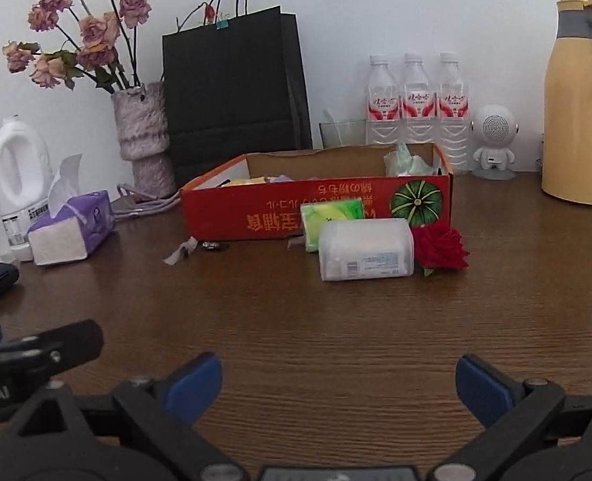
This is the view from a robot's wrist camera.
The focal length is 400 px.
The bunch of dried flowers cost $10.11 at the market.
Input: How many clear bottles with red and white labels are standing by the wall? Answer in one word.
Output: Three
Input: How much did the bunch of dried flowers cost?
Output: The bunch of dried flowers cost $10.11.
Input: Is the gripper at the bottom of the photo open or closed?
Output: The gripper is open.
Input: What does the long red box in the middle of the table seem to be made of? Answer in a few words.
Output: Printed cardboard
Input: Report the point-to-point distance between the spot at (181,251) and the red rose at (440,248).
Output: Taking depth into account, the spot at (181,251) and the red rose at (440,248) are 29.8 cm apart.
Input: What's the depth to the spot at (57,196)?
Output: From the viewpoint of this photo, the spot at (57,196) is 50.4 cm away.
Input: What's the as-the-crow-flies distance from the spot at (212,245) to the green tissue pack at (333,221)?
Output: The 3D distance between the spot at (212,245) and the green tissue pack at (333,221) comes to 16.5 cm.
